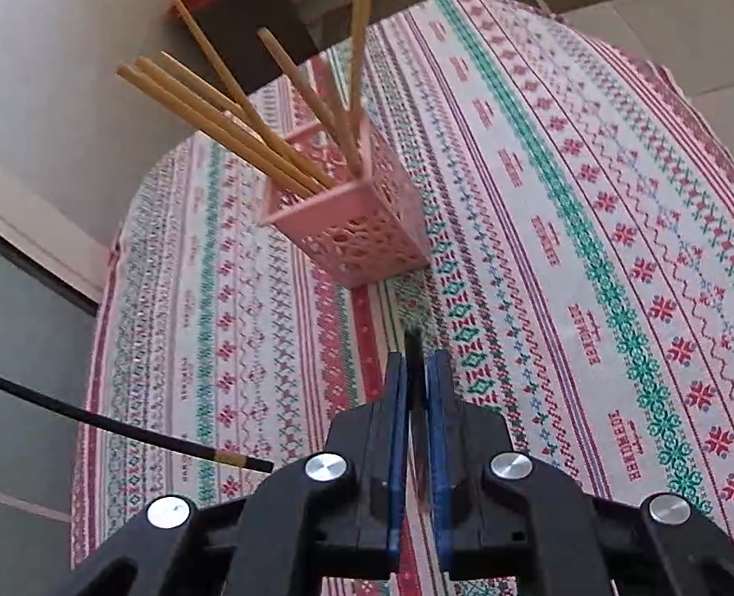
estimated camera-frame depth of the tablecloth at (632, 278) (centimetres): 27.6
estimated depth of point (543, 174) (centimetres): 34.1
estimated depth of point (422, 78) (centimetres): 45.1
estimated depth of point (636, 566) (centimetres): 6.3
